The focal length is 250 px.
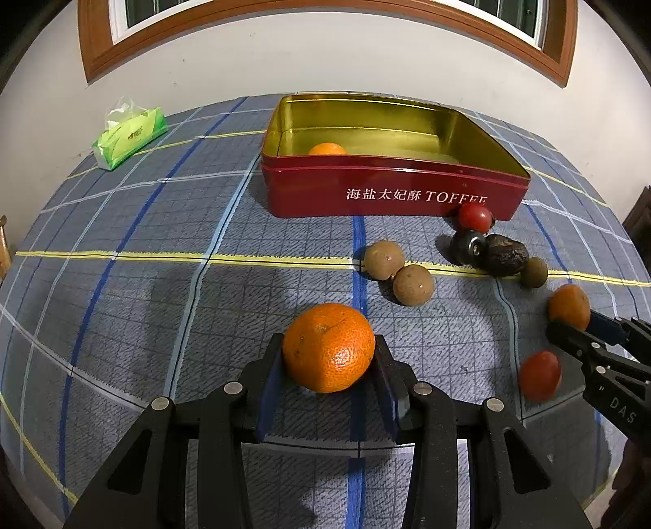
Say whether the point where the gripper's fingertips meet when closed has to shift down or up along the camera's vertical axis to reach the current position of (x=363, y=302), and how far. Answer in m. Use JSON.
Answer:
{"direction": "up", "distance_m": 0.019}

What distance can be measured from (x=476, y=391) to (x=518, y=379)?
0.118ft

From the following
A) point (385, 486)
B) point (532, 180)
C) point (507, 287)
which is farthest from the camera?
point (532, 180)

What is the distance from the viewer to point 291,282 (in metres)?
0.153

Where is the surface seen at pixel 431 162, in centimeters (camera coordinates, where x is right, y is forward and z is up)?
(7.3, 15.0, 7.9)

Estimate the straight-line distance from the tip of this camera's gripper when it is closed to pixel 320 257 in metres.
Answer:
0.058

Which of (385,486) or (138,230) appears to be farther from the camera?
(138,230)

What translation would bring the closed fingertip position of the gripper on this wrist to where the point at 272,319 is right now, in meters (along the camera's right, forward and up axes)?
(-0.031, 0.008, 0.010)

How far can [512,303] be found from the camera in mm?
144

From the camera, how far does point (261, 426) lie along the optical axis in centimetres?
6.7

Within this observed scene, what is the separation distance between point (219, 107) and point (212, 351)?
1.591 ft

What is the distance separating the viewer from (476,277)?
0.157 m

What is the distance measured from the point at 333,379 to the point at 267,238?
116 millimetres

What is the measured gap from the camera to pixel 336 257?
165 millimetres

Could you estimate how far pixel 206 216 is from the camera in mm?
190

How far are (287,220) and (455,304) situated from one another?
0.439 feet

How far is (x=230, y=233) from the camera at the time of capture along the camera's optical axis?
0.178 m

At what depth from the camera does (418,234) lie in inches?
7.04

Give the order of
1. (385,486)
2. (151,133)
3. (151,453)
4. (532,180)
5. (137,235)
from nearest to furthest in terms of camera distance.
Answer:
1. (151,453)
2. (385,486)
3. (137,235)
4. (532,180)
5. (151,133)

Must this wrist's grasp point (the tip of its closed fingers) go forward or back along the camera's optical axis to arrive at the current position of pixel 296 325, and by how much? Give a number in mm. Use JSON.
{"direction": "back", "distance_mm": 25}

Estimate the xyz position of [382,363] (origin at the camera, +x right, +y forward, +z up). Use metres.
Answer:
(0.022, 0.094, -0.035)

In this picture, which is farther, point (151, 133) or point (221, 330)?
point (151, 133)

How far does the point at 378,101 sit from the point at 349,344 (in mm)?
301

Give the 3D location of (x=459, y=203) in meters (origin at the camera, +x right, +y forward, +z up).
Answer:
(0.110, 0.180, 0.060)

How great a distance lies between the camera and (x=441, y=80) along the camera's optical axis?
1.550 feet

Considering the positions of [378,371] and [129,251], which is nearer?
[378,371]

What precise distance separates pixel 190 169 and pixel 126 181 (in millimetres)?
118
